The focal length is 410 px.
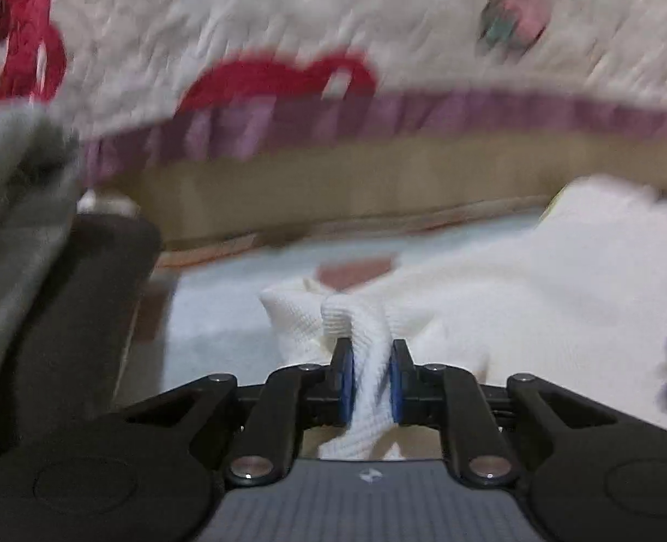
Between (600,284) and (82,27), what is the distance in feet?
1.57

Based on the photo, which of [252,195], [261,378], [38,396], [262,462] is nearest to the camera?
[262,462]

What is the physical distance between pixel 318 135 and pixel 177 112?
0.13 metres

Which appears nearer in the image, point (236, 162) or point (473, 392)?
point (473, 392)

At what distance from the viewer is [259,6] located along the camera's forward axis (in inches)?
10.95

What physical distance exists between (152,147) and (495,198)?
347 mm

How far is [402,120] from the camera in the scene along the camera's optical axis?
348mm

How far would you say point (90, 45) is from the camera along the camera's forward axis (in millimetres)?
271

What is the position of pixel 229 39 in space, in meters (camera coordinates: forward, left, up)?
(0.290, 0.089, 0.188)

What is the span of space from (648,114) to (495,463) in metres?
0.48

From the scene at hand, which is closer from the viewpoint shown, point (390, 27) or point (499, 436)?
point (499, 436)

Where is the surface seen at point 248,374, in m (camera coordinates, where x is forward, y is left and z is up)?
(0.270, 0.058, -0.070)

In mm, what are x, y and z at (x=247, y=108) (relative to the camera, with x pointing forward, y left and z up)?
(316, 73, 133)

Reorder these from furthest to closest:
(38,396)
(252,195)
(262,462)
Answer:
(252,195) > (38,396) > (262,462)

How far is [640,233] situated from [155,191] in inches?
17.76

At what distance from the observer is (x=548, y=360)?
0.714 feet

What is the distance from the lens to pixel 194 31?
285 mm

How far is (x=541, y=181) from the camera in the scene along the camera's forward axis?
1.299 ft

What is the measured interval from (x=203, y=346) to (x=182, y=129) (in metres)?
0.19

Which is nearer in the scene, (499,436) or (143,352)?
(499,436)

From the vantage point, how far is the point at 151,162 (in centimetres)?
34.6

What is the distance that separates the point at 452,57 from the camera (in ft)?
1.04

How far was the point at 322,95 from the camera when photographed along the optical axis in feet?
1.05
